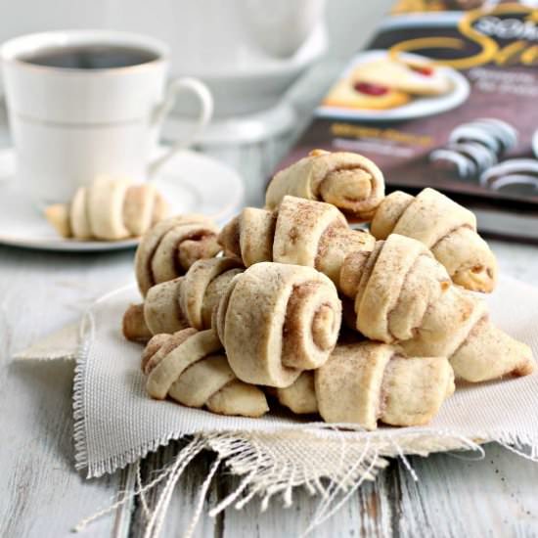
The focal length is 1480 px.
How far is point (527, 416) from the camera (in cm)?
53.2
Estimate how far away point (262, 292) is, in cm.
52.6
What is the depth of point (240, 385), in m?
0.536
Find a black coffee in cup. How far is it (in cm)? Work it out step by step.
Pixel: (90, 57)
Opposite edges: (20, 58), (157, 56)
Apparent span = sqrt((157 - 20)**2 + (58 - 56)**2) = 137 px
Real span ~ 7.0 cm
Distance from the camera = focal length * real span / apparent span = 1480 * 7.0 / 137 = 75.6 cm
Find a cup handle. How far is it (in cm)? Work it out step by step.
Pixel: (169, 106)
Opposite edges: (151, 177), (197, 79)
Apparent span = sqrt((197 - 151)**2 + (177 - 79)**2) = 108 px
Real span ~ 5.6 cm
Distance from the camera = focal length * real span / apparent span = 1480 * 5.6 / 108 = 76.7 cm
